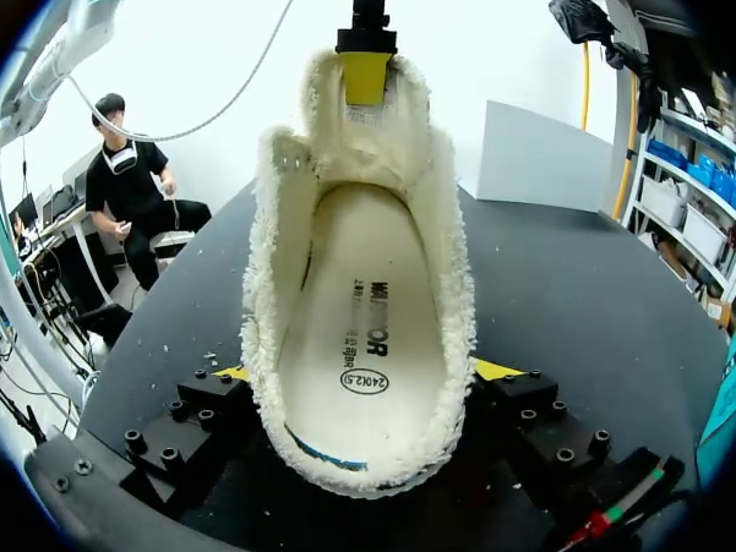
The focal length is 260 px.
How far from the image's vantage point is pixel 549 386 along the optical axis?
2.52 inches

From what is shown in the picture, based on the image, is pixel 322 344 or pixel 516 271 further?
pixel 516 271

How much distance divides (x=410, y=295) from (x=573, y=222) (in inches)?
13.28

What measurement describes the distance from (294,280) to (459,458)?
0.103 meters

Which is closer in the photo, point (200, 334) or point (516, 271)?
point (200, 334)

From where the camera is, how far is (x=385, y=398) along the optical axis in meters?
0.080

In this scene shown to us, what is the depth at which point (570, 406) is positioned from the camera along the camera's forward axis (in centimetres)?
9.1

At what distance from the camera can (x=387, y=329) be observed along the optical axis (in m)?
0.103

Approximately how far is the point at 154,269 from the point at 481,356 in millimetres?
1426

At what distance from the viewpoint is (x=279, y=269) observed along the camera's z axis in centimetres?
9.1

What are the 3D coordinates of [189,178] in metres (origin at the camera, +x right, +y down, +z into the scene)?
(-1.173, -0.632, 1.308)

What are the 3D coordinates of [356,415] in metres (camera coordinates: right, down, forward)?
(-0.004, 0.044, 0.074)

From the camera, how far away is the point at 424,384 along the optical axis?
0.271 feet

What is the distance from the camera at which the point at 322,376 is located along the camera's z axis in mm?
86

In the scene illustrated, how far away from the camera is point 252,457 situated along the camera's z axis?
82 millimetres

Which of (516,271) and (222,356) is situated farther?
(516,271)

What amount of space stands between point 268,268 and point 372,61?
90 mm
